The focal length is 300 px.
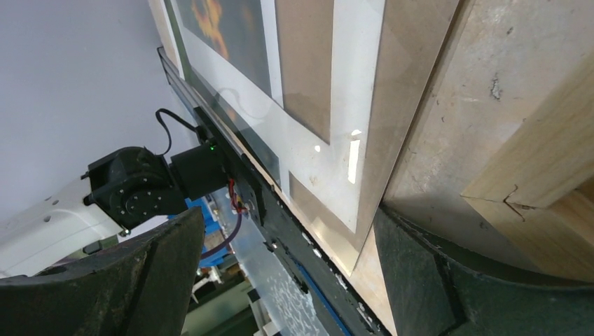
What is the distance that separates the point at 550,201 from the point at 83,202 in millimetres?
371

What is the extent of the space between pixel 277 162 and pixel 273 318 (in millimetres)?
593

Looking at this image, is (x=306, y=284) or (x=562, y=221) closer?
(x=562, y=221)

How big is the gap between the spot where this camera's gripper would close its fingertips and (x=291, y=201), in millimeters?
102

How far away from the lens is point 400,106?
10.8 cm

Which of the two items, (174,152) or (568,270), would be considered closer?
(568,270)

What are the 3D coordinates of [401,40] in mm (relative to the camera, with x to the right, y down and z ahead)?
(33, -41, 96)

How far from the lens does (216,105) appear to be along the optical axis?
1.132ft

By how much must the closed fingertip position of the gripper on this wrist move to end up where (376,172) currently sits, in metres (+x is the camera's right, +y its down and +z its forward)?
(0.040, -0.019, -0.013)

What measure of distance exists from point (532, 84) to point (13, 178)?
2.481ft

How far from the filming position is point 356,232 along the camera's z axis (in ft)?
0.575

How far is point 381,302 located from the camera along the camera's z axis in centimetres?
18.9

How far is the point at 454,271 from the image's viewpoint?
7.6cm

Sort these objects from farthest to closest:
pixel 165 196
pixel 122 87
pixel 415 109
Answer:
pixel 122 87
pixel 165 196
pixel 415 109

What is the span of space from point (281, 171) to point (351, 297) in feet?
0.363

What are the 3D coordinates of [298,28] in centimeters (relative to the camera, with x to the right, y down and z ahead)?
(0.1, -6.7, 14.2)

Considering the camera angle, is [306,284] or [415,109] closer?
[415,109]

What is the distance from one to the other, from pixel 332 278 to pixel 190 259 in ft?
0.500

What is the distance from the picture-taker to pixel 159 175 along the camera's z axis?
334 mm

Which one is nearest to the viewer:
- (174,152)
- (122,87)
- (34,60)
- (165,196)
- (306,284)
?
(306,284)

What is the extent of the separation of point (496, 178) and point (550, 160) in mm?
12

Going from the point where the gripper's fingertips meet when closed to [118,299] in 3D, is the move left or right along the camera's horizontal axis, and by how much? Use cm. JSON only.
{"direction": "left", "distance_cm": 4.1}

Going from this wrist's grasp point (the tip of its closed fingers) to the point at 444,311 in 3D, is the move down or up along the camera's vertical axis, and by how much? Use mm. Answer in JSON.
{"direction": "down", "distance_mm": 17}

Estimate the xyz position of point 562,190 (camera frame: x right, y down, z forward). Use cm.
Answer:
(5.8, 0.4, 6.5)

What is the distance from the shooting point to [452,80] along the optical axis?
0.087 m

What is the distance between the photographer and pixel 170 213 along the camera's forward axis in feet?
1.153

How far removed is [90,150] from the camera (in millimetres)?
602
